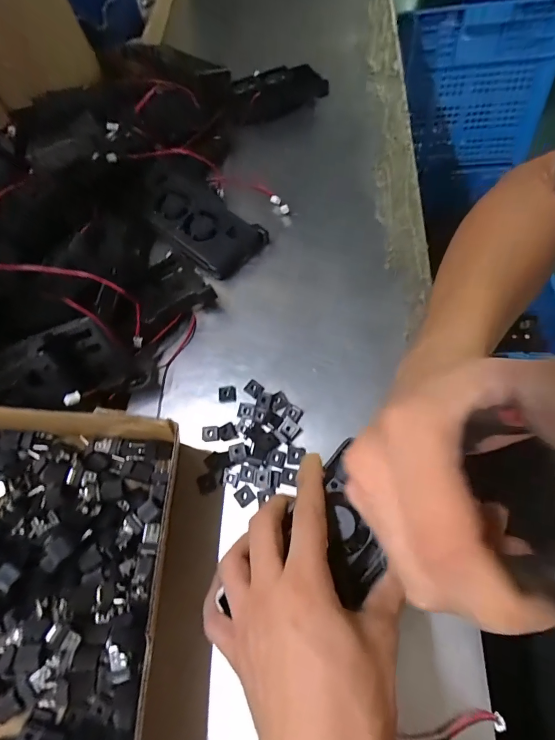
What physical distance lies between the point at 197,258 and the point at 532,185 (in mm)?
277

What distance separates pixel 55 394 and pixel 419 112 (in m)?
1.085

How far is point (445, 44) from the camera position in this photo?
84.7 centimetres

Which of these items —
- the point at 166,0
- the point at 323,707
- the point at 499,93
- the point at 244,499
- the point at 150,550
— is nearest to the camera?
the point at 323,707

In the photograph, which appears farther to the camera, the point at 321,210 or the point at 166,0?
the point at 166,0

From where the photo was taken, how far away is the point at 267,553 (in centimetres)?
21.6

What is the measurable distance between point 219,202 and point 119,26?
455mm

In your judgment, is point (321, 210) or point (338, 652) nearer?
point (338, 652)

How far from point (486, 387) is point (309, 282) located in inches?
10.26

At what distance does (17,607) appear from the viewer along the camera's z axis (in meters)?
0.235

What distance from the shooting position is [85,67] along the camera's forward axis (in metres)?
0.544

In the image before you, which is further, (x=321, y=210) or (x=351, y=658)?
(x=321, y=210)

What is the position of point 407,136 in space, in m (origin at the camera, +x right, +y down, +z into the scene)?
(0.142, -0.254, 0.412)

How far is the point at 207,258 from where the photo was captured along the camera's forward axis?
365mm

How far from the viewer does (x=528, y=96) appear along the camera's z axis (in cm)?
88.1

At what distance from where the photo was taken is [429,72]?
0.903 metres

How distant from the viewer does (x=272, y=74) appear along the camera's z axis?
1.509ft

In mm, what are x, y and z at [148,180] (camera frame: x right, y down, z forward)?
(-136, -199, 396)

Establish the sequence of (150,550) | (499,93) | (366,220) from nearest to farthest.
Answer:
(150,550) < (366,220) < (499,93)

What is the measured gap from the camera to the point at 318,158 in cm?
41.7

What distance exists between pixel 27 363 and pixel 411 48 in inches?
42.01

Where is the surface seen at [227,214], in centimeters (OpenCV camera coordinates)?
(-5.0, -15.6, 37.9)

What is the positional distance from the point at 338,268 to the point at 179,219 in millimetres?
167
